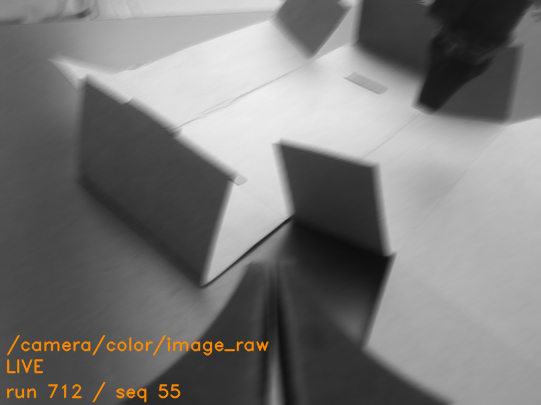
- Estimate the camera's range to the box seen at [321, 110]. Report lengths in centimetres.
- In camera coordinates, the box seen at [321, 110] has a depth of 52.2 centimetres.
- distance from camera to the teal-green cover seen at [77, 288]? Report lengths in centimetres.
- By my estimate, the teal-green cover seen at [77, 288] is 31.2 centimetres from the camera.
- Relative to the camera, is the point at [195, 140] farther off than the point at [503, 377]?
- yes
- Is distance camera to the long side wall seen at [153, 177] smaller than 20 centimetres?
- no
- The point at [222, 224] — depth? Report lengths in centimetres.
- The distance between the lens and the point at [222, 224] is 37.0 centimetres.
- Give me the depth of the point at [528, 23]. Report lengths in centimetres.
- Relative to the camera, the point at [528, 23] sits at a depth of 80.8 centimetres.
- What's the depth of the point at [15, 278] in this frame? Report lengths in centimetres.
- The point at [15, 278] sits 31.5 centimetres from the camera.
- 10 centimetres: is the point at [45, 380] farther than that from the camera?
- yes
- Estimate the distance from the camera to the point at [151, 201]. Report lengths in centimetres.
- In camera coordinates, the point at [151, 201] has a depth of 33.8 centimetres.
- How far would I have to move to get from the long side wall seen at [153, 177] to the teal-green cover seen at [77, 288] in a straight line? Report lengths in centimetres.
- Taking depth into account, the long side wall seen at [153, 177] and the teal-green cover seen at [77, 288] are 9.8 centimetres apart.
